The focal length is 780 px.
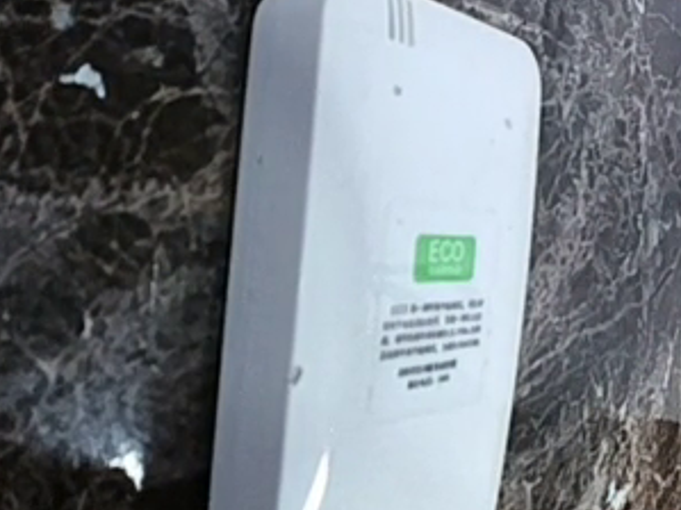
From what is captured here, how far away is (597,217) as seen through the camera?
0.190 metres

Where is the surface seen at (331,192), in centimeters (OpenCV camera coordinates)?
(-0.1, -0.8, 9.6)

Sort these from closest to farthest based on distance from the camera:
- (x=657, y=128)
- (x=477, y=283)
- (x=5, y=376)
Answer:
(x=5, y=376) → (x=477, y=283) → (x=657, y=128)

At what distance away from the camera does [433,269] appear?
111mm

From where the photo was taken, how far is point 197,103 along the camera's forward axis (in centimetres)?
10.1

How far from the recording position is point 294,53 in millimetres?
96

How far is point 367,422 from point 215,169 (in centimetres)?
4.0

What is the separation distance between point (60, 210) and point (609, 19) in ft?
0.515

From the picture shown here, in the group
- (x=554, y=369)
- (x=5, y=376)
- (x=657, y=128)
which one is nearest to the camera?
(x=5, y=376)

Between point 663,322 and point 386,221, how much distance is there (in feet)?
0.541

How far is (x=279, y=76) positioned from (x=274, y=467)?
0.050 metres

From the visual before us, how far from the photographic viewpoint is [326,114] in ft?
0.311

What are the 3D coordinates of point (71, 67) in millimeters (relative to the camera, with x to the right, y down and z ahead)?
(-32, -22, 87)

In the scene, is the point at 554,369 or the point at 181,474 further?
the point at 554,369

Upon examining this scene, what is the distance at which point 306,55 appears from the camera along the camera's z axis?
9.5cm

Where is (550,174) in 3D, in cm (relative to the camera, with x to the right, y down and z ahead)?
(4.7, -1.7, 17.0)

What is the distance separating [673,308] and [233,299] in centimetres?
18.4

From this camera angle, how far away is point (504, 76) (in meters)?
0.120

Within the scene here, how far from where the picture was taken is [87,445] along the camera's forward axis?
0.093 meters

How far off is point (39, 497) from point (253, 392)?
30mm

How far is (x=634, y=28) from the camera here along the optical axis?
0.667ft

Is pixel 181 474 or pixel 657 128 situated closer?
pixel 181 474

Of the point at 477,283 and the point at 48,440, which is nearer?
the point at 48,440
